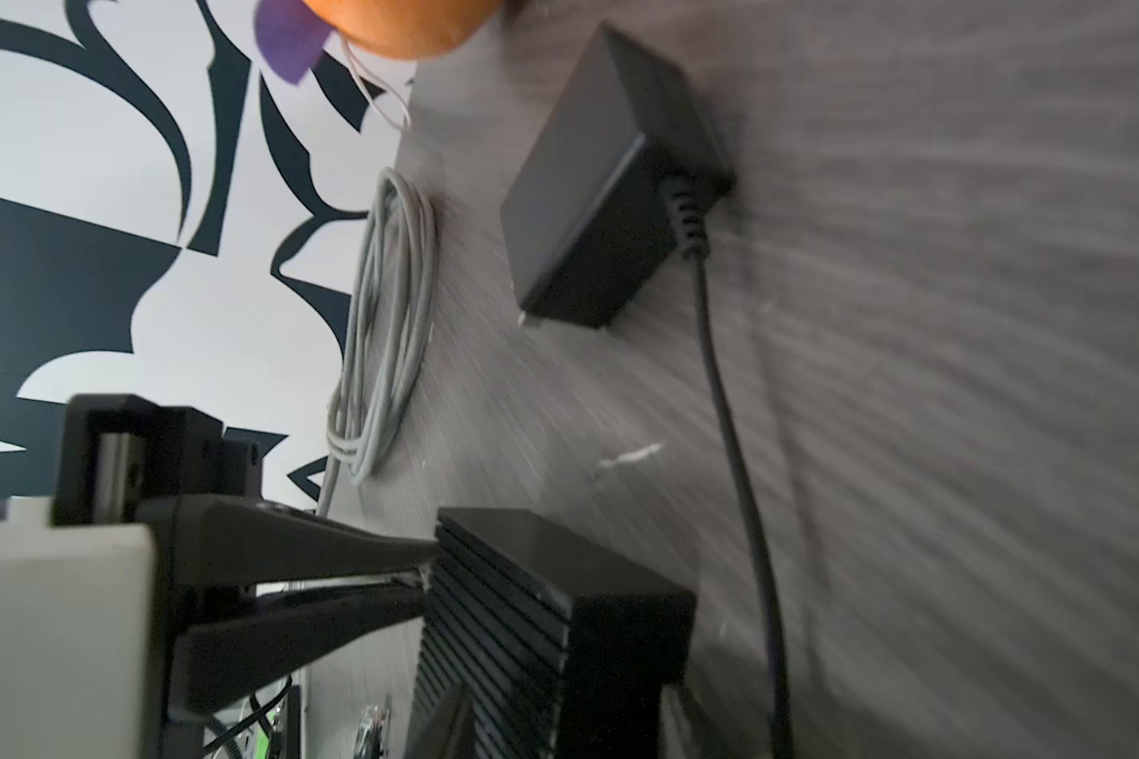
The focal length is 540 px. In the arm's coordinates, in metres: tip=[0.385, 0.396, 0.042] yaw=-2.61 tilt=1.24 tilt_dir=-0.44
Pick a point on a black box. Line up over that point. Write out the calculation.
Black box: pixel (624, 135)
Where the gripper would land: (561, 711)
Error right in the image ~ 0.036 m
Error up in the image ~ 0.091 m
Image right, in the arm's axes = (cos(yaw), sin(yaw)) = (cos(-2.61), sin(-2.61)) = (-0.862, -0.507)
Image up, in the arm's axes = (-sin(yaw), cos(yaw)) = (0.507, -0.862)
Move = error right * image right + error up * image up = 0.036 * (-0.862, -0.507) + 0.091 * (0.507, -0.862) = (0.015, -0.097) m
New position = tip + move = (0.385, 0.396) + (0.015, -0.097) = (0.400, 0.299) m
Length of the move = sqrt(0.015**2 + (-0.097)**2) = 0.098 m
Already lined up (within 0.02 m)? 0.098 >= 0.02, so no
